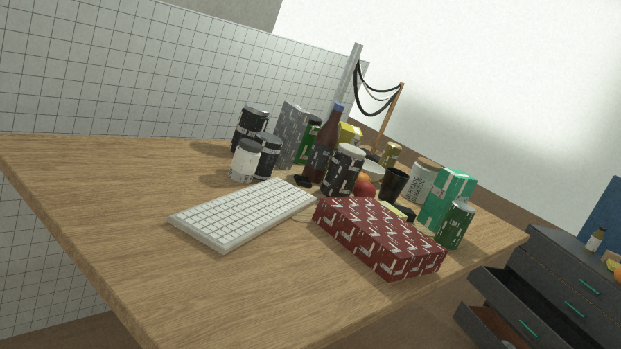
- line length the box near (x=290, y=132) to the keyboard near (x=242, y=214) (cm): 42.4
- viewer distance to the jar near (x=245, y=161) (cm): 116.1
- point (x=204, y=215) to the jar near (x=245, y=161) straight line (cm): 26.1
